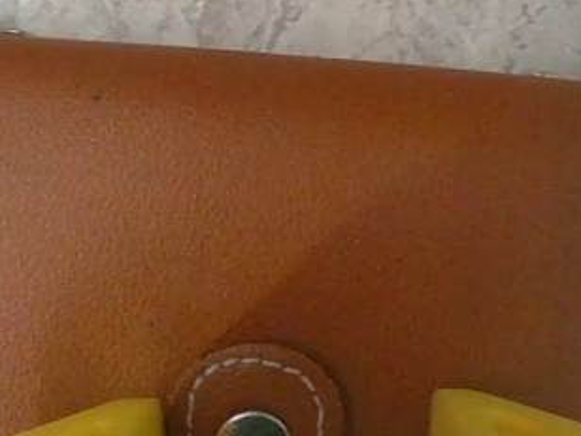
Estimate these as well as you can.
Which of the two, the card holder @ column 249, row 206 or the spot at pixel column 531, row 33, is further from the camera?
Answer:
the spot at pixel column 531, row 33
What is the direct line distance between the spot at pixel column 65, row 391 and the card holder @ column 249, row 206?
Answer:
3.2 cm
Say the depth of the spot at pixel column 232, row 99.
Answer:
9.1 cm
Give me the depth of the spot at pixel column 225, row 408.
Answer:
9.1 cm
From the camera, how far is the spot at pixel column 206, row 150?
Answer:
9.0 cm
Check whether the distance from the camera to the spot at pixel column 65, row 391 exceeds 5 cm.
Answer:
yes
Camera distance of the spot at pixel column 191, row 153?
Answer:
9.0 cm
